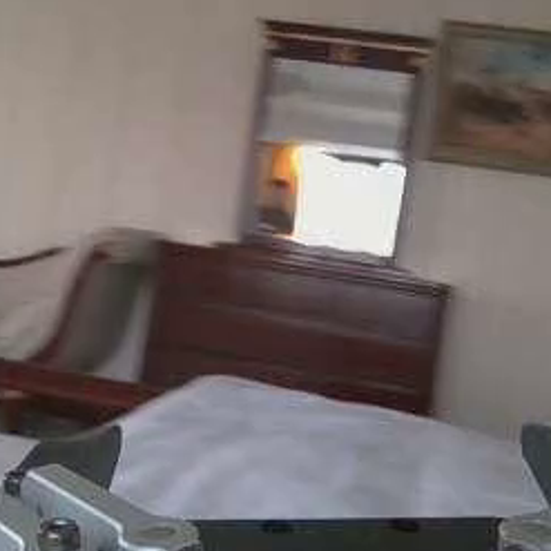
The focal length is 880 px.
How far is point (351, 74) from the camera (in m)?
3.62
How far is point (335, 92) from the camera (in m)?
3.63
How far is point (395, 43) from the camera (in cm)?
355.9
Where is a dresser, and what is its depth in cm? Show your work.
Location: (340, 329)
Opposite edges: (151, 310), (440, 340)
Size in pixels = sqrt((440 - 151)^2 + (340 - 310)^2) = 291 px
Actual size: about 107.1 cm
Depth = focal length * actual size / size in pixels = 880 * 107.1 / 291 = 323.9 cm
